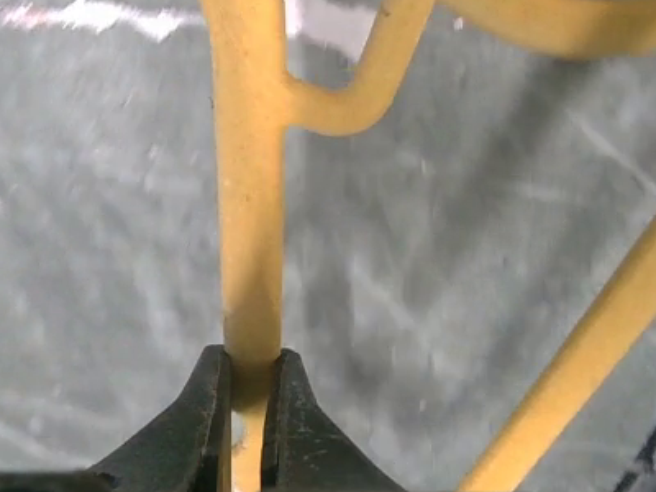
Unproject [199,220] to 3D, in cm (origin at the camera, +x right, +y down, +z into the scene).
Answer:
(-3.4, -0.7, 16.8)

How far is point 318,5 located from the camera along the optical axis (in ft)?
0.445

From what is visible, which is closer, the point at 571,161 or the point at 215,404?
the point at 215,404

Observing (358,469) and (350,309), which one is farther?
(350,309)

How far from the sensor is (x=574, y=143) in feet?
0.513

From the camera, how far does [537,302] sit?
18.7 centimetres

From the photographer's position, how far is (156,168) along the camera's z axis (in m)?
0.158

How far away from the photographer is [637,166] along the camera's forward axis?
161 mm

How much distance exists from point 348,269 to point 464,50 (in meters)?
0.065

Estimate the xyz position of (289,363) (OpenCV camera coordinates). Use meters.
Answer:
(-0.008, 0.025, 0.135)

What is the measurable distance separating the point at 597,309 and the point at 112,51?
11.7 centimetres

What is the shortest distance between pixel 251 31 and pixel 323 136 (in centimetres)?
4.7

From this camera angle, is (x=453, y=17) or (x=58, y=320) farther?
(x=58, y=320)

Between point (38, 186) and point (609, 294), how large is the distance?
0.448ft

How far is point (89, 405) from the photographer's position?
215 millimetres

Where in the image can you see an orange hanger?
(251, 135)

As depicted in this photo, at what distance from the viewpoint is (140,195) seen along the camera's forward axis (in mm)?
163

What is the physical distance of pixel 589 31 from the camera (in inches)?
5.46
